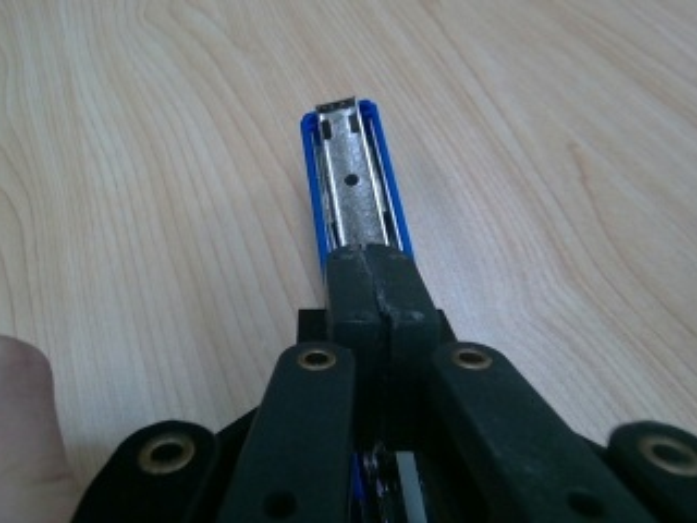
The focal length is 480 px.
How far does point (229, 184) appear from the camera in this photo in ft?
0.63

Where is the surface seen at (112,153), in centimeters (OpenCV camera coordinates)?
(-10.8, -5.0, 21.2)

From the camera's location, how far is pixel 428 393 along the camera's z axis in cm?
7.3

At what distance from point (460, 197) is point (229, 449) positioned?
0.14m

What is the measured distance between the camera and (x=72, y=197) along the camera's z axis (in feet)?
0.66

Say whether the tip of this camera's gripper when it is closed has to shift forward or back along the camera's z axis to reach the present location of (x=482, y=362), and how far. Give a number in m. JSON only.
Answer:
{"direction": "back", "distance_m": 0.041}

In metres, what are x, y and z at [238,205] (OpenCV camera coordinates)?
(-0.044, -0.022, 0.186)

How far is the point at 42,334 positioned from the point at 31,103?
0.14 meters

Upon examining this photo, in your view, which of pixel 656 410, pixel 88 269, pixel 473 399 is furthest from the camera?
pixel 88 269

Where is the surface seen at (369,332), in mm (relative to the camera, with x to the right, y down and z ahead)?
(3, 12, 79)

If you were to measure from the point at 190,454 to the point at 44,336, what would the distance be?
14.9 centimetres

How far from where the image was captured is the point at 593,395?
13.6 centimetres

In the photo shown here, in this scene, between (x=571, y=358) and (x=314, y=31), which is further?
(x=314, y=31)

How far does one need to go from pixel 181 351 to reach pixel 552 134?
15.6cm

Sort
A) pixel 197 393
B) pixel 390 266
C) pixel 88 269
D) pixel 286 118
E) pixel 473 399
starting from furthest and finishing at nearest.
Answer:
pixel 286 118
pixel 88 269
pixel 197 393
pixel 390 266
pixel 473 399

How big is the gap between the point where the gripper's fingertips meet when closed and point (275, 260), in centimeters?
6.7

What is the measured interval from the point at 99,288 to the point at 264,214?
0.229 feet

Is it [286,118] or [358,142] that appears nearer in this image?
[358,142]

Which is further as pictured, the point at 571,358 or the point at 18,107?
the point at 18,107

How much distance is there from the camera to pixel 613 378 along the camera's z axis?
13.7 cm

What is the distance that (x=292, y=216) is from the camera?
180 millimetres

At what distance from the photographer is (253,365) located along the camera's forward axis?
0.15 metres

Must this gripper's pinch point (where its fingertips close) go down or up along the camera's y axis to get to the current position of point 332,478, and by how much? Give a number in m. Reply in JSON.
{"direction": "down", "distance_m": 0.016}

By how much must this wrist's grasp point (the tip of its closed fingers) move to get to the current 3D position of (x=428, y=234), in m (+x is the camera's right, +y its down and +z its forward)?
(0.024, -0.016, 0.055)

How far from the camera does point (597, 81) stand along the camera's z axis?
0.620 ft

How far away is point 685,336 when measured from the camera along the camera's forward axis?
0.459 ft
